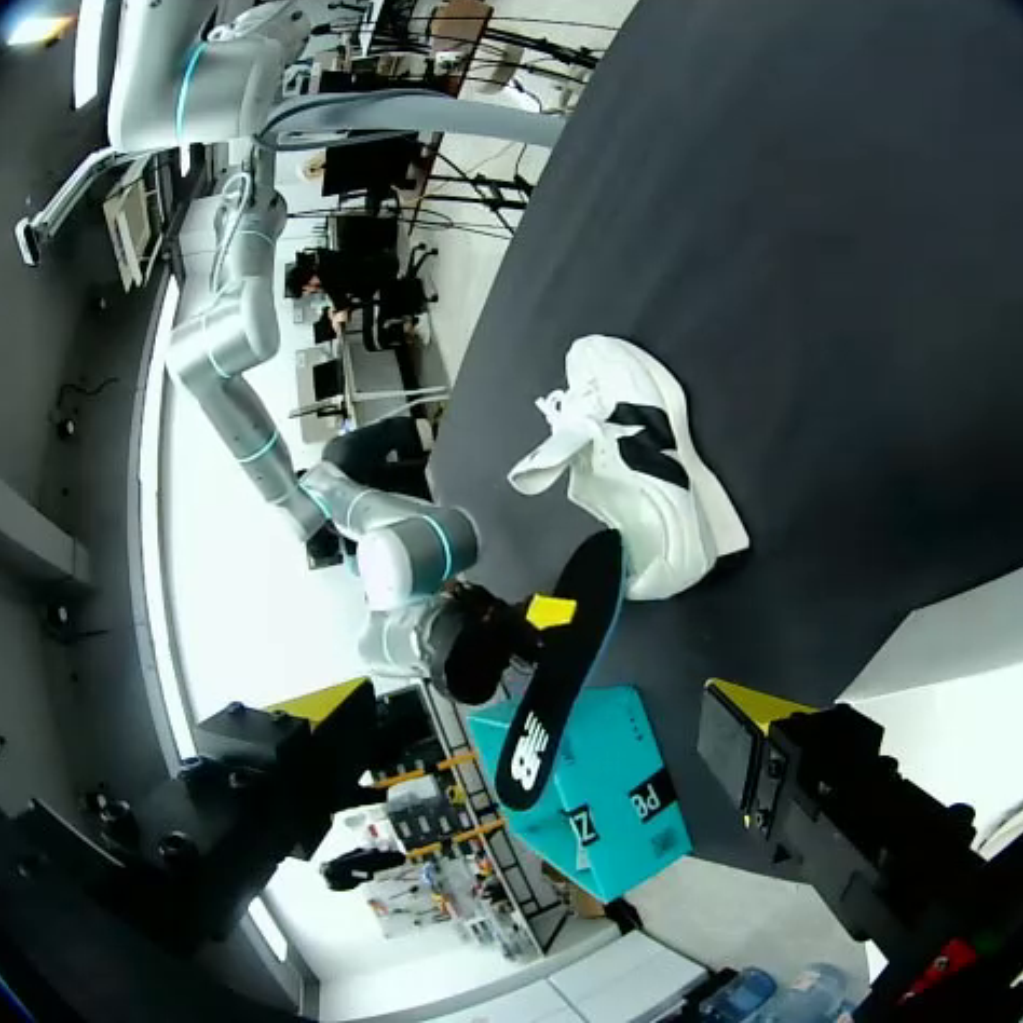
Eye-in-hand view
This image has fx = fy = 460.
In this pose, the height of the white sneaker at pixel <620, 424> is 14 cm.
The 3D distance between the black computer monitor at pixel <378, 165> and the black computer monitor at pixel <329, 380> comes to 276 cm.
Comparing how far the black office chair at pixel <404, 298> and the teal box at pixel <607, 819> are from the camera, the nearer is the teal box.
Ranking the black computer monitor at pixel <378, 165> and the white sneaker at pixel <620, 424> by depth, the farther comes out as the black computer monitor.
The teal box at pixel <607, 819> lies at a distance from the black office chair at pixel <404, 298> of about 362 cm.
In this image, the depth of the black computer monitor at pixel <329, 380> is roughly 337 cm.
